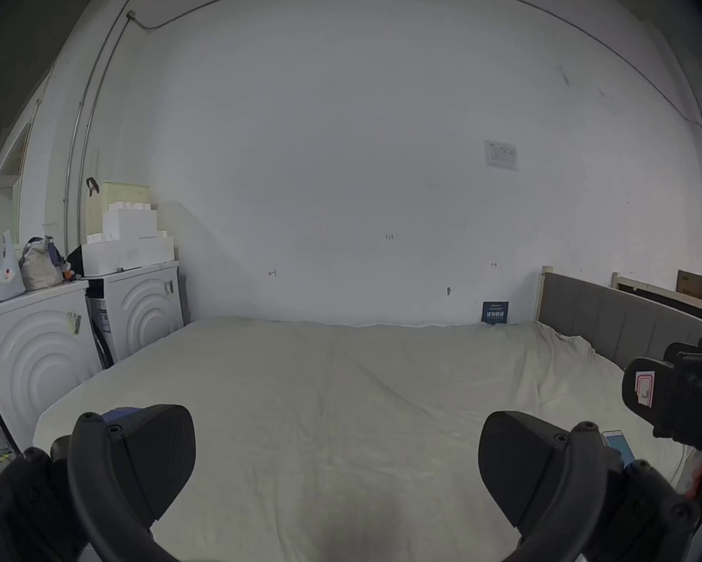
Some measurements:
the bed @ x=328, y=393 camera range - 68.7 cm
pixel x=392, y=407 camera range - 62.3 cm
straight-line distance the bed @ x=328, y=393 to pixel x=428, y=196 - 108.4 cm
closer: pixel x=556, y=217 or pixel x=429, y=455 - pixel x=429, y=455
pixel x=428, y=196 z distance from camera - 127.5 cm
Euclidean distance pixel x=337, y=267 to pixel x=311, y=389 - 76.5 cm
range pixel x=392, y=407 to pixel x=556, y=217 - 151.1 cm
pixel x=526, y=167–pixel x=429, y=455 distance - 156.2 cm
